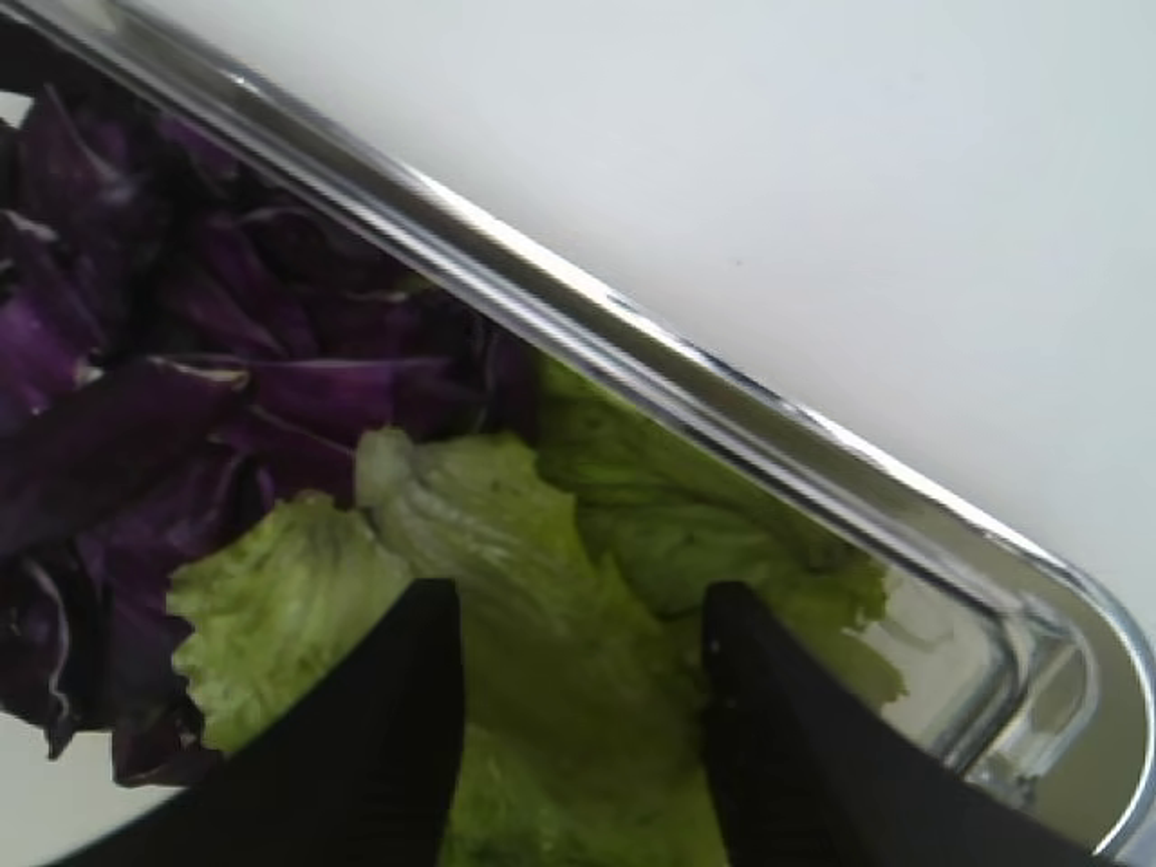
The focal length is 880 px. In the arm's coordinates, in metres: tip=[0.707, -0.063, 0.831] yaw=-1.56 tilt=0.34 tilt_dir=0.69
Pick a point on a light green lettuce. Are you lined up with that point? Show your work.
Light green lettuce: at (544, 540)
Going straight down, the gripper lands at: (585, 643)
Offset right in the image ≈ -0.006 m
Offset up in the image ≈ 0.014 m
Image right, in the arm's axes = (cos(yaw), sin(yaw)) = (cos(-1.56), sin(-1.56)) = (0.011, -1.000)
Image up, in the arm's axes = (-sin(yaw), cos(yaw)) = (1.000, 0.011)
Move = offset right × image right + offset up × image up = -0.006 × (0.011, -1.000) + 0.014 × (1.000, 0.011) = (0.014, 0.006) m
New position = tip + move = (0.707, -0.063) + (0.014, 0.006) = (0.721, -0.057) m
Distance to move = √(0.014² + 0.006²) = 0.015 m
Lined up (within 0.02 m)? 0.015 < 0.02, so yes
